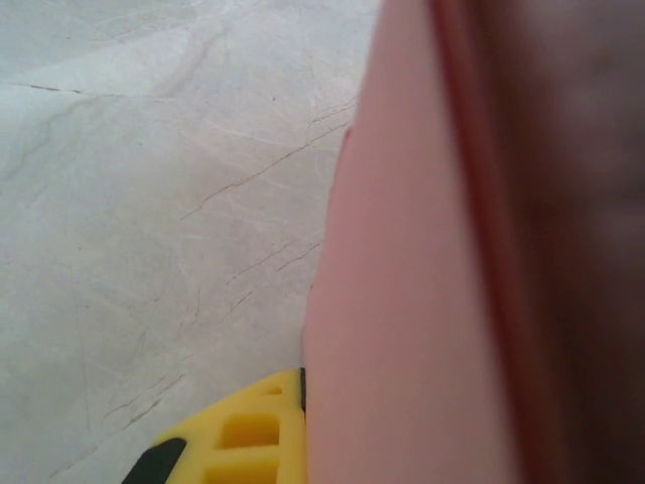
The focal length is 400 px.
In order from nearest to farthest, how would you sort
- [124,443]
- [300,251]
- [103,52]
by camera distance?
[124,443] < [300,251] < [103,52]

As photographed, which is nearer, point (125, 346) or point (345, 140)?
point (125, 346)

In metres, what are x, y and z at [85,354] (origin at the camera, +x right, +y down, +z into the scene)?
(-0.060, 0.029, 0.102)

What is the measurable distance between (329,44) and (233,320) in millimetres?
111

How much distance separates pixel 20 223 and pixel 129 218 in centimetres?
3.1

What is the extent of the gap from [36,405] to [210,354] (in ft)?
0.141

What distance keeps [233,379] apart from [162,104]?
3.76 inches

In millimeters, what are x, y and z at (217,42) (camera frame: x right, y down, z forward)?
(-38, -76, 150)

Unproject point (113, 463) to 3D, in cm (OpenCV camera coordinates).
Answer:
(-4.8, 5.2, 9.2)

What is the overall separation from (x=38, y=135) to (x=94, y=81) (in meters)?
0.027

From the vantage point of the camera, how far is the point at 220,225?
0.391ft

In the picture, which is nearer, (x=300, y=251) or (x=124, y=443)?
(x=124, y=443)

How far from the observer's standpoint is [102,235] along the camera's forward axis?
11.5 cm

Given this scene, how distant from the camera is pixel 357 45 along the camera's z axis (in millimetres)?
154

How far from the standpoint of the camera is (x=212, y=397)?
9.9cm

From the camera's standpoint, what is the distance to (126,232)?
116mm

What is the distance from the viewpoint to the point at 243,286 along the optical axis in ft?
0.367

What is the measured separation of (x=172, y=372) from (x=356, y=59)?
0.126 m

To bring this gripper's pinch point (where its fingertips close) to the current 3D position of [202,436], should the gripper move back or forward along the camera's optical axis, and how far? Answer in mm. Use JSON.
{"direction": "back", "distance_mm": 30}

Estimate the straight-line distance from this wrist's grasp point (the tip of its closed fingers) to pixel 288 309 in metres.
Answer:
0.026

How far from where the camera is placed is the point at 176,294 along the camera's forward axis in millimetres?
110

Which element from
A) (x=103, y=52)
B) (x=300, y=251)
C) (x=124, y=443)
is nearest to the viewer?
(x=124, y=443)

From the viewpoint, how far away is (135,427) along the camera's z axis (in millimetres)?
96

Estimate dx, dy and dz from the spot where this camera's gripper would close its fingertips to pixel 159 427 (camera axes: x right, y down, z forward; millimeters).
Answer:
(-39, 10, 3)

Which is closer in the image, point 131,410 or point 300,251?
point 131,410

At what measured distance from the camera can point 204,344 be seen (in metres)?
0.105
